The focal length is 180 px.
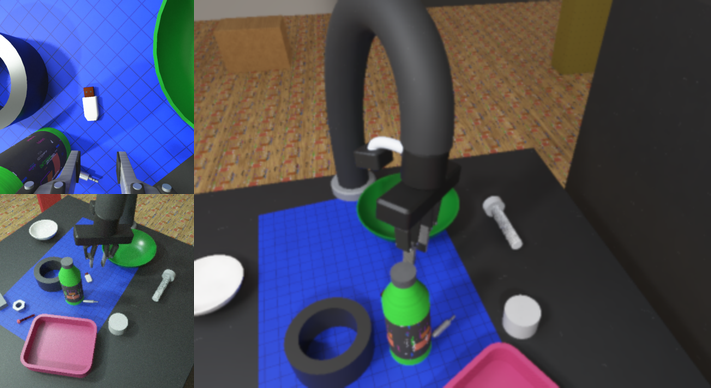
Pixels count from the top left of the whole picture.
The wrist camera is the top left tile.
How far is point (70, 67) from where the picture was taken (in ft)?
0.72

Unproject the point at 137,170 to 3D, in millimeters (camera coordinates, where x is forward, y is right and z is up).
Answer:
(223, 50, -92)

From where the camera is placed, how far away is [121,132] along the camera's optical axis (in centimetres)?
22.0

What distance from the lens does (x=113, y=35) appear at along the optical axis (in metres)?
0.21

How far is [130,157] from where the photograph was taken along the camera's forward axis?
0.22m

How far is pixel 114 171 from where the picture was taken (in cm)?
22.8

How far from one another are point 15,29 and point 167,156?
24.4cm

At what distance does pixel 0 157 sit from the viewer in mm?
154

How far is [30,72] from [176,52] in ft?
0.50

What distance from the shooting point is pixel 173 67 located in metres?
0.18

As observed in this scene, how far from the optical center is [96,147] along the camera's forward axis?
0.750 feet

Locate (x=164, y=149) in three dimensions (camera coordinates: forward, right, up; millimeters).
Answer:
(213, 81, -63)

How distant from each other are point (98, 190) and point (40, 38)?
210mm

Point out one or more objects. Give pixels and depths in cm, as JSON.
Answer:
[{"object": "USB stick", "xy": [90, 104], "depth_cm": 21.3}, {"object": "bottle", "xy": [18, 165], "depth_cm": 14.9}, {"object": "plug", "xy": [86, 176], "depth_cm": 22.7}]

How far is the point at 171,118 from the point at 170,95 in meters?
0.06
